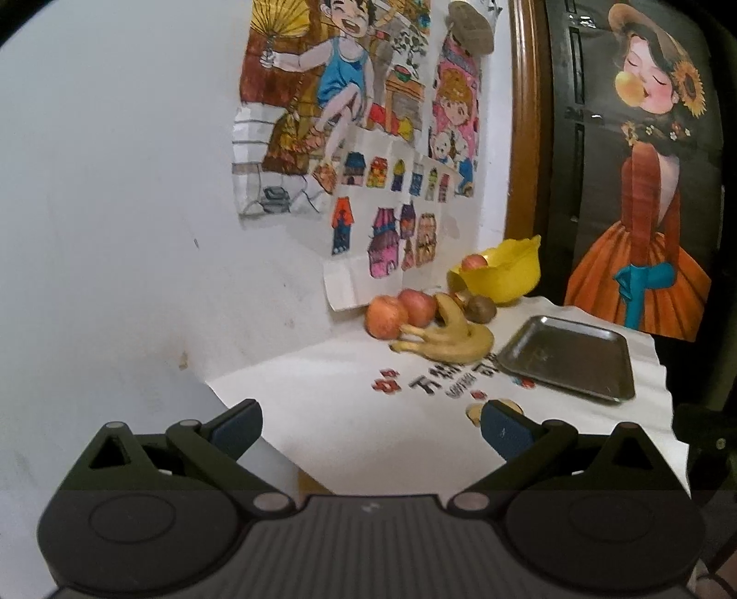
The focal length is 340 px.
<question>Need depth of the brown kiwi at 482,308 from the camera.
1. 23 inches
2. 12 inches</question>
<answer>1</answer>
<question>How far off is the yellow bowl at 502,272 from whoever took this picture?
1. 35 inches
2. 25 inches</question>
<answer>2</answer>
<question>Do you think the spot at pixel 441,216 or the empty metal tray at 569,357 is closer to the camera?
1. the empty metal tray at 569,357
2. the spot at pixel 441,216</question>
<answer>1</answer>
